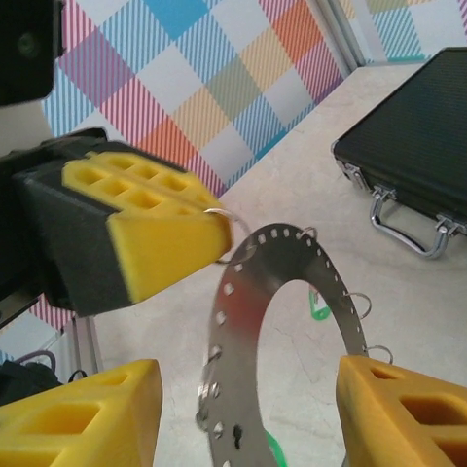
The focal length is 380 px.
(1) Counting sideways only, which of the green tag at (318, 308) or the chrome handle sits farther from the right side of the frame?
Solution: the green tag
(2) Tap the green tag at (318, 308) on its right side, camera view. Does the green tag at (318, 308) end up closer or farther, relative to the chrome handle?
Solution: farther
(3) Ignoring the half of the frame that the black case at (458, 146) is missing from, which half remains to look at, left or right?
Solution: right
